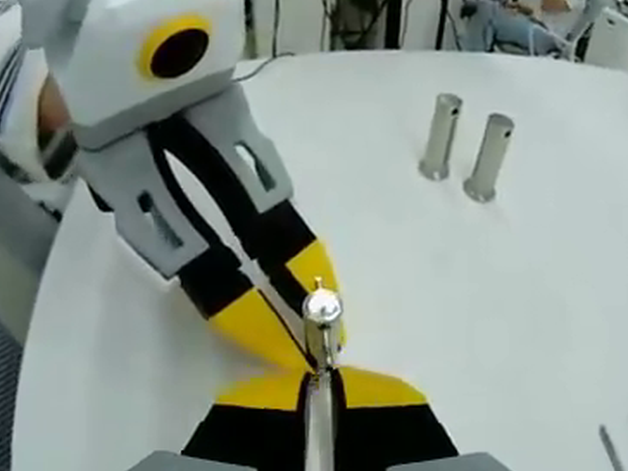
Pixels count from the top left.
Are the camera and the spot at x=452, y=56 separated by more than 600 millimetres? no
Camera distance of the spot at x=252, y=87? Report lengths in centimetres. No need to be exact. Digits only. 39
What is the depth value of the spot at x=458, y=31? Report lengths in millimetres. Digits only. 1792
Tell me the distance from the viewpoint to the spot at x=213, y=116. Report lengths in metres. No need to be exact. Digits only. 0.15
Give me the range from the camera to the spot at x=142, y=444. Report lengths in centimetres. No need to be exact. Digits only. 14
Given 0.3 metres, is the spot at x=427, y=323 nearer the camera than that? yes
